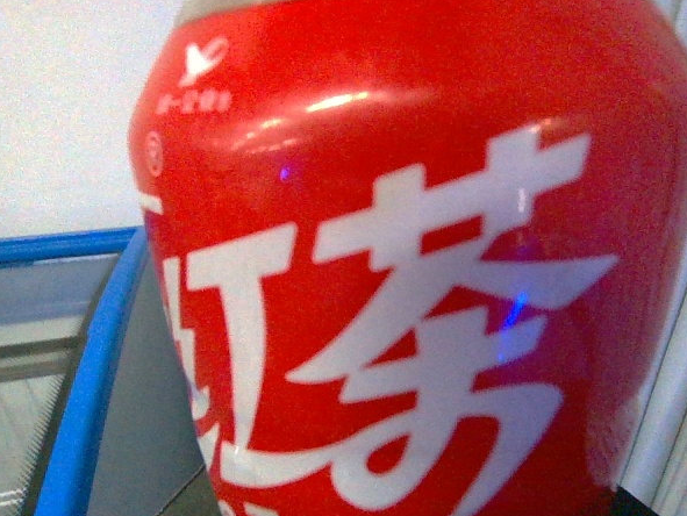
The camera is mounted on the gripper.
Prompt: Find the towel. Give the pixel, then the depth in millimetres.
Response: No towel in view, so I can't say.

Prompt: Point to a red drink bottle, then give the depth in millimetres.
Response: (422, 264), 78 mm

